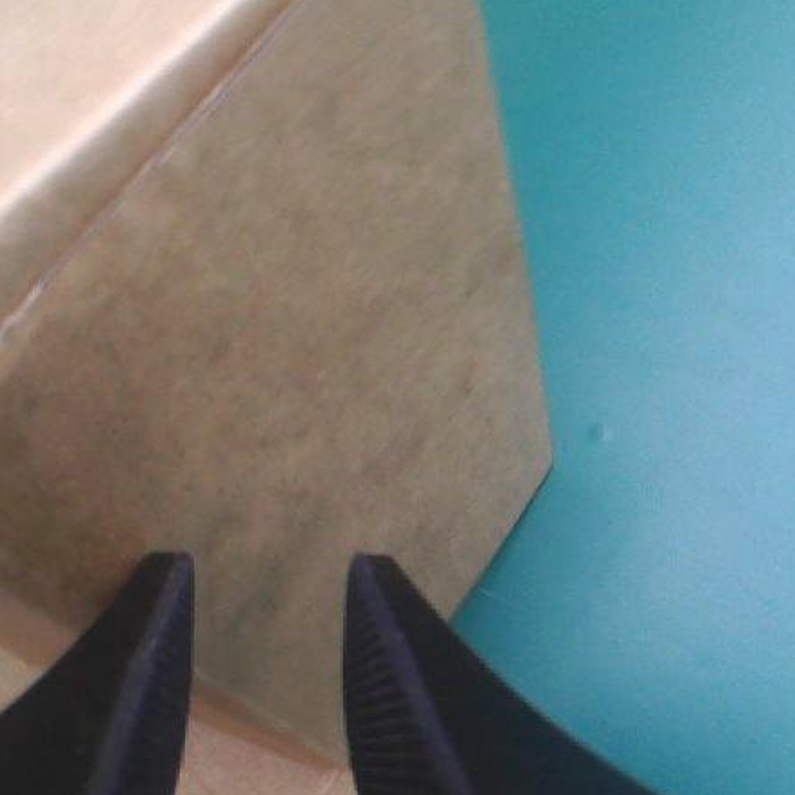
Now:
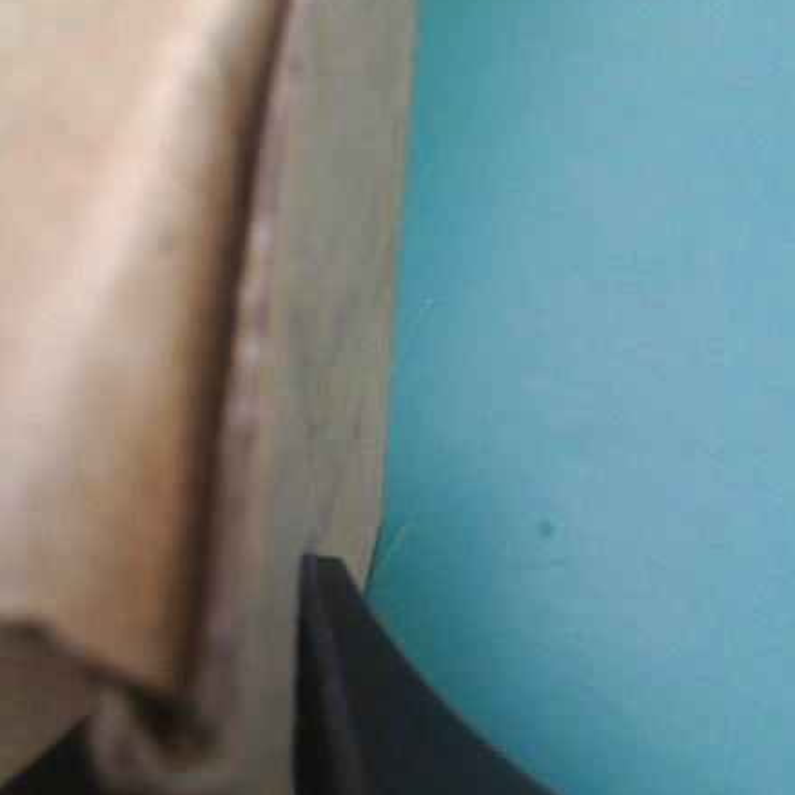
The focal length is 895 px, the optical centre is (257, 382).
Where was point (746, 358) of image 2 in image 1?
[777, 287]
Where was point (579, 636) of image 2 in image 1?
[585, 516]
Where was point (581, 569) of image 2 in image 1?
[596, 461]
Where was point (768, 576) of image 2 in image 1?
[761, 478]
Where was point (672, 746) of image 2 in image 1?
[650, 611]
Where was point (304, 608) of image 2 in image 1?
on the gripper
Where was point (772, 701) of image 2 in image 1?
[745, 582]
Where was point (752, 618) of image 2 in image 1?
[740, 512]
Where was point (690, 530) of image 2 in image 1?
[697, 435]
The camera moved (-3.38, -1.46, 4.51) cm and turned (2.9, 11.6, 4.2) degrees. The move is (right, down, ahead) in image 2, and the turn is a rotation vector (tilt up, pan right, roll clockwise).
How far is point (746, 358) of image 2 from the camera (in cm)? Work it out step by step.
Same point in image 1: (777, 287)
Lens distortion: small
Corrected for the turn = (777, 287) rotated by (-2.9, -11.6, -4.2) degrees = (550, 311)
Disparity in x = 550 − 746 = -196 px
Pixels from centre = 550 − 257 = 293 px
Depth = (focal length × move right − pixels from centre × move ahead) ÷ disparity = (895 × (-3.38) − 293 × 4.51) ÷ (-196) = (-3025.1 − 1321.43) ÷ (-196) = -4346.53 ÷ (-196) = 22.2 cm
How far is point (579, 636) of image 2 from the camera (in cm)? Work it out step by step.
Same point in image 1: (585, 516)
Lens distortion: small
Corrected for the turn = (585, 516) rotated by (-2.9, -11.6, -4.2) degrees = (403, 538)
Disparity in x = 403 − 579 = -176 px
Pixels from centre = 403 − 257 = 146 px
Depth = (focal length × move right − pixels from centre × move ahead) ÷ disparity = (895 × (-3.38) − 146 × 4.51) ÷ (-176) = (-3025.1 − 658.46) ÷ (-176) = -3683.56 ÷ (-176) = 20.9 cm
